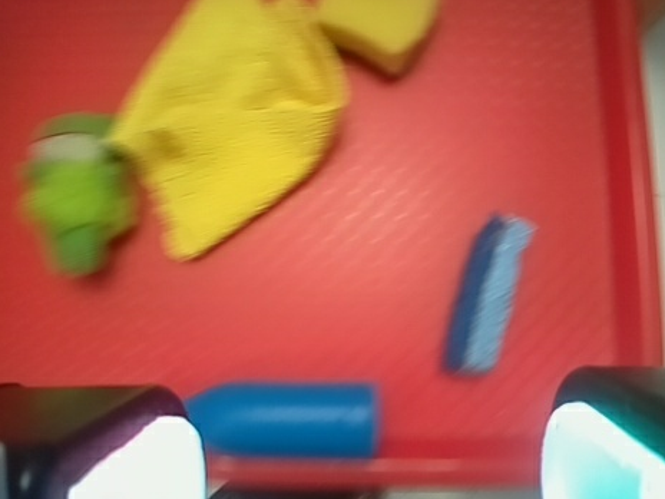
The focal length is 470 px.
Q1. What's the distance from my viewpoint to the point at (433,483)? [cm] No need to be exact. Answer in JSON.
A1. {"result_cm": 20}

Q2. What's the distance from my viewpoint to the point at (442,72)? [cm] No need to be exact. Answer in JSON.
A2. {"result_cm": 25}

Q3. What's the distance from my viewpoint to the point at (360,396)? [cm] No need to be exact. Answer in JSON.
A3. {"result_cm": 20}

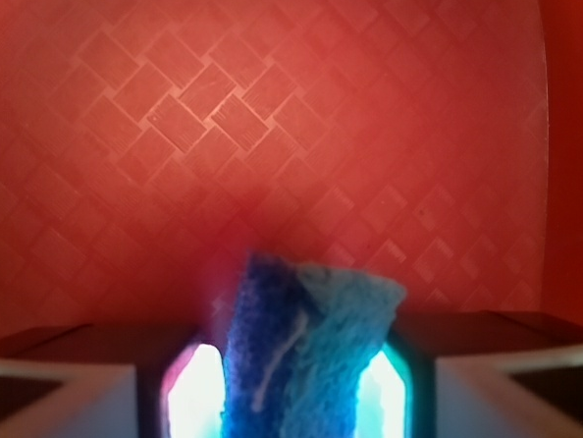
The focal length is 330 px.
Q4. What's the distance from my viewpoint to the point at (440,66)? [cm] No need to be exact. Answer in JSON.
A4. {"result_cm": 8}

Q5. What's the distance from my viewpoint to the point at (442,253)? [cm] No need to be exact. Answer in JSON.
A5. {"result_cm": 8}

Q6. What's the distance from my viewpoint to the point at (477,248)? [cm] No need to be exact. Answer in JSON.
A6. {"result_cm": 8}

